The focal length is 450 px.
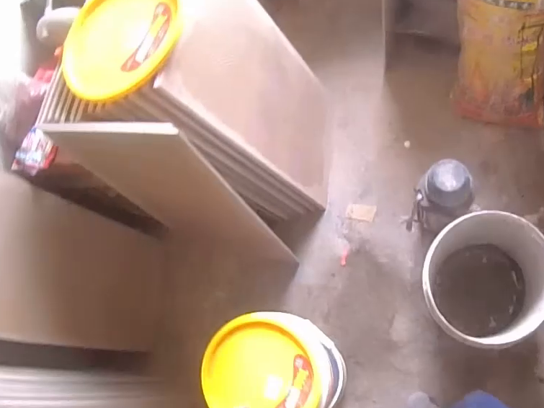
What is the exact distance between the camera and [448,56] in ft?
4.366

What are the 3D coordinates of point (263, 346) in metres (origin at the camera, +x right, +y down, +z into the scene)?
(-0.026, 0.312, 0.950)

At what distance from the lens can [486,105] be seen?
112.4 cm

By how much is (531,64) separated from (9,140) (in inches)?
54.94

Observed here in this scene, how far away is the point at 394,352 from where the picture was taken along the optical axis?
1.165 m

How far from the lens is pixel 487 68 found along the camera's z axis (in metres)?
1.021

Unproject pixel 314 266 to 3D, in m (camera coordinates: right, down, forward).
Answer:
(0.125, 0.188, 1.324)

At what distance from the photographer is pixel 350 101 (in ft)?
4.775

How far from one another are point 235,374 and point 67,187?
650 millimetres

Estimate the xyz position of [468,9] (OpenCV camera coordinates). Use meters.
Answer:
(0.453, -0.487, 0.937)

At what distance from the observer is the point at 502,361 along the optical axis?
104.2cm

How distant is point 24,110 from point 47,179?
0.195 meters

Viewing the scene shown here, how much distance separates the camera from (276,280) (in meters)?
1.322

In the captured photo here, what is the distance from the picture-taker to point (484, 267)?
3.800 ft

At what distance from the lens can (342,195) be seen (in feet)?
4.488
